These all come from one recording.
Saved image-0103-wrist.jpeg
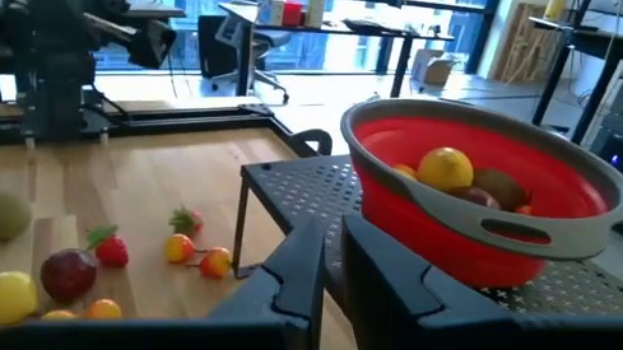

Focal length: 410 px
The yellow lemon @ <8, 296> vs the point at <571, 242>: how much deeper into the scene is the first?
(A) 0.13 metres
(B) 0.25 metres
(A) 0.13 metres
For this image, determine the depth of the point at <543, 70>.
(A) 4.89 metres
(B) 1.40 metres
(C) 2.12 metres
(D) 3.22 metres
(A) 4.89 metres
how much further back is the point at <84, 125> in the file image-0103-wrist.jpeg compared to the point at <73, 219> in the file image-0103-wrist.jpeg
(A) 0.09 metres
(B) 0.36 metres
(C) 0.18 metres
(C) 0.18 metres
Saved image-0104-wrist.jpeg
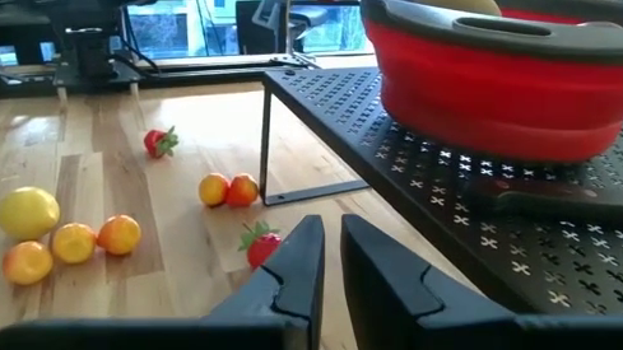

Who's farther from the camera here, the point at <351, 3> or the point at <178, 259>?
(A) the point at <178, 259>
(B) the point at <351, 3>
(B) the point at <351, 3>
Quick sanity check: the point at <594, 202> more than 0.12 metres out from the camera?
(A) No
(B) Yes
(B) Yes
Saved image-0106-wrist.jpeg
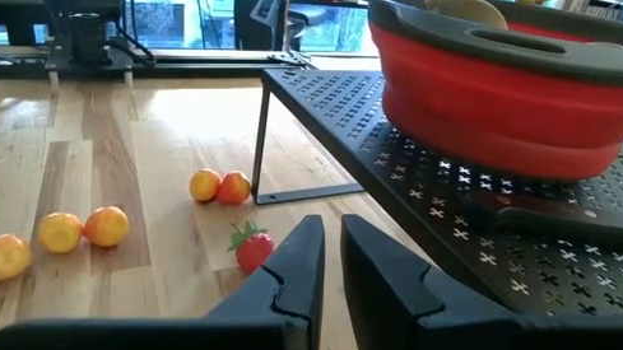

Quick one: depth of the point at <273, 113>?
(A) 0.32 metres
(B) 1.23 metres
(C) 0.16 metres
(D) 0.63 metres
(D) 0.63 metres
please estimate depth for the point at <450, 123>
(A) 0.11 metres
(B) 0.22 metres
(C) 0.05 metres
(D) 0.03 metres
(B) 0.22 metres
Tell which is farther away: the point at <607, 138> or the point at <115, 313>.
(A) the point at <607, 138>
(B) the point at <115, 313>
(B) the point at <115, 313>
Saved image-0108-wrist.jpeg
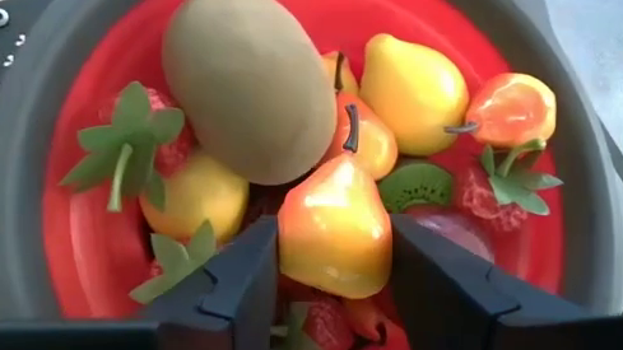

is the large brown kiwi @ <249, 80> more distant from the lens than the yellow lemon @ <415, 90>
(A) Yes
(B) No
(B) No
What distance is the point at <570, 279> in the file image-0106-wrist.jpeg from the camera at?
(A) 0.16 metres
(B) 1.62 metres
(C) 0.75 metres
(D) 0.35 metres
(A) 0.16 metres
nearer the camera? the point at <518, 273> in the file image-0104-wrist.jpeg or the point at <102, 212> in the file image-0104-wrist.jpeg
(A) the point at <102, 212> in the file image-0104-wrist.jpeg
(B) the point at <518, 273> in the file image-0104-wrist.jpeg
(B) the point at <518, 273> in the file image-0104-wrist.jpeg
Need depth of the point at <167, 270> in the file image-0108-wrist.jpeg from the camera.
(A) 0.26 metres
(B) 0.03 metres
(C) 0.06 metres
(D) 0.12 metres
(D) 0.12 metres
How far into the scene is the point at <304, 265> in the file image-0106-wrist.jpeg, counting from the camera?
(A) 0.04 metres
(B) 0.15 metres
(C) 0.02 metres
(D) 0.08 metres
(D) 0.08 metres
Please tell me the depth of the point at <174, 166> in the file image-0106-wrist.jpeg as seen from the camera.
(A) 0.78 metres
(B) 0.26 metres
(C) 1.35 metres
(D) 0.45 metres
(D) 0.45 metres
